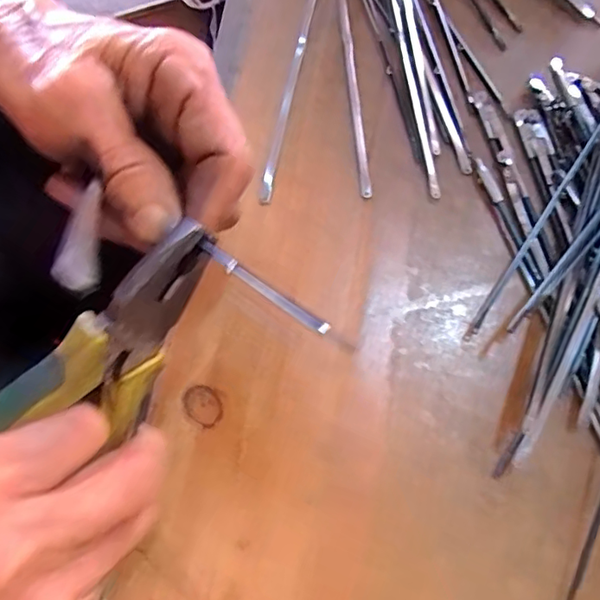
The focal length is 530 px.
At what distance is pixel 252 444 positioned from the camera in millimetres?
248

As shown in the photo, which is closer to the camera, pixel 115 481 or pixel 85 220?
pixel 115 481

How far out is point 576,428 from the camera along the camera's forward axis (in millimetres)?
236

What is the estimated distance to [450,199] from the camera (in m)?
0.274

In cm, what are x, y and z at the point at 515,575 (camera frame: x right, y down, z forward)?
(9.3, 11.8, 22.4)

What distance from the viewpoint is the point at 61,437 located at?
170 millimetres

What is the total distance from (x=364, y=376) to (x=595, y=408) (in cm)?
10.5

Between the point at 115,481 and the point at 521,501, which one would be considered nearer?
the point at 115,481

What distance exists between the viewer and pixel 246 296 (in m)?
0.264

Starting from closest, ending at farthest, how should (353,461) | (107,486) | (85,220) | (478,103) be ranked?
1. (107,486)
2. (85,220)
3. (353,461)
4. (478,103)

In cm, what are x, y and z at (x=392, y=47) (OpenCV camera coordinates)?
(5.2, -14.2, 29.6)

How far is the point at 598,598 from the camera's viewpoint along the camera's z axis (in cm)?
21.8

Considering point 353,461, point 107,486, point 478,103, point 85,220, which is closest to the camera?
point 107,486

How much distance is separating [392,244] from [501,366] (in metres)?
0.080

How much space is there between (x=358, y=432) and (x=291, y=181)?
0.135 m

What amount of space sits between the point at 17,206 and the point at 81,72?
20.2 cm

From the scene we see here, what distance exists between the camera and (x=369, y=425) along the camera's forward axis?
24.7 cm

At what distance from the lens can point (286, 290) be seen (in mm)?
266

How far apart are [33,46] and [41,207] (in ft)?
0.604

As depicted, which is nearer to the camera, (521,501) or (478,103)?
(521,501)

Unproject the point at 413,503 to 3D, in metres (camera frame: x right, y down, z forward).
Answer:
(0.051, 0.091, 0.236)

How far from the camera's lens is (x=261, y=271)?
26.8 centimetres

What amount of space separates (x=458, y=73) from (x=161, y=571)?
0.289 m
